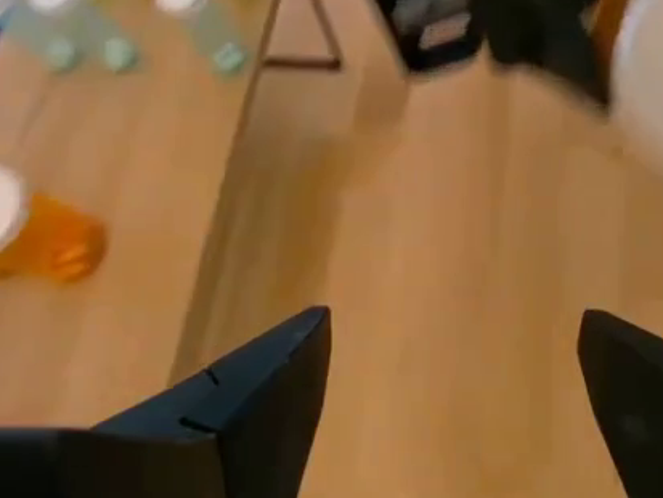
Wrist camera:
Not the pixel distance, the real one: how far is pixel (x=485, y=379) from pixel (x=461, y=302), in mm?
62
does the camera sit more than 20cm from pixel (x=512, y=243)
yes
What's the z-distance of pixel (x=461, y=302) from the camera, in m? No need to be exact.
0.41
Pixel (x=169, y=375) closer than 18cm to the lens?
no
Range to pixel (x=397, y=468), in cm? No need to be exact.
38
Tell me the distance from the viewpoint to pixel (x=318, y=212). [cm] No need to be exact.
46
